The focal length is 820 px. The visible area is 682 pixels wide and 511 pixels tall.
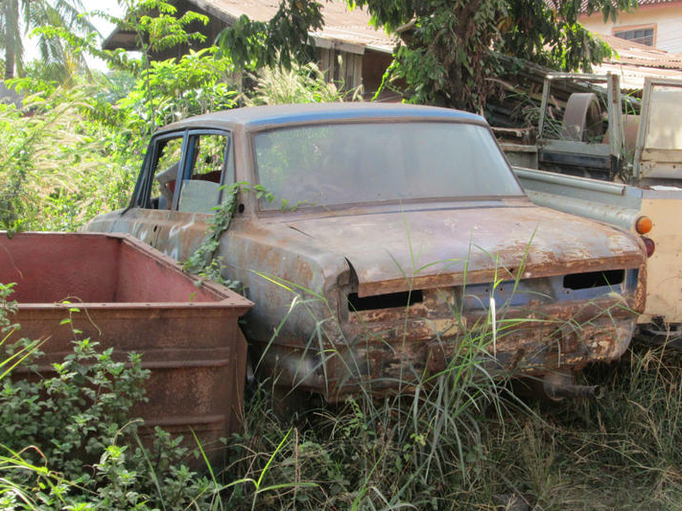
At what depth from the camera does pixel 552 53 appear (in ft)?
34.7

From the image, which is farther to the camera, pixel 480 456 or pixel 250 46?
pixel 250 46

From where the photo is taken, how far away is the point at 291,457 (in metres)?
3.12

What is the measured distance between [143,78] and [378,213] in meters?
7.41

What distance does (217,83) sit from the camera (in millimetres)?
11105

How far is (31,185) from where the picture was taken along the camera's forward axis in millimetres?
7428

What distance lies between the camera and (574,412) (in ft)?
13.3

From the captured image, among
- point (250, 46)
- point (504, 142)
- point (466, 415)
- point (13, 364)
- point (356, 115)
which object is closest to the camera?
point (13, 364)

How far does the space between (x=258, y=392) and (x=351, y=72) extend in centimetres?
1045

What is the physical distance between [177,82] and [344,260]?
776 cm

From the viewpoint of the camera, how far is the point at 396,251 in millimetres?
3304

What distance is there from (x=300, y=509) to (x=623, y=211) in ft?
7.41

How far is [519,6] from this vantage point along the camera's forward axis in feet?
32.9

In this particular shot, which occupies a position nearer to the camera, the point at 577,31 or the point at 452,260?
the point at 452,260

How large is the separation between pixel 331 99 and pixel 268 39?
4.10 feet

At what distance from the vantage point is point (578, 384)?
3.76m

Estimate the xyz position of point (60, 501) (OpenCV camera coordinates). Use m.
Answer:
(-0.92, 0.81, 2.73)

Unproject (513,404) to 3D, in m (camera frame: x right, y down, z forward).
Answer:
(0.80, 0.69, 3.77)

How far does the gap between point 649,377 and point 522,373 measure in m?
1.01

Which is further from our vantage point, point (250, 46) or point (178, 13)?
point (178, 13)

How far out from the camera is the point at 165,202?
543 cm

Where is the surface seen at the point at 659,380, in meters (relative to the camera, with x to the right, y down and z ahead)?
(1.62, 0.64, 4.11)

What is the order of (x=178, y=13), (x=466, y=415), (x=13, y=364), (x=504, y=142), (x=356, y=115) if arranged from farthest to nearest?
1. (x=178, y=13)
2. (x=504, y=142)
3. (x=356, y=115)
4. (x=466, y=415)
5. (x=13, y=364)
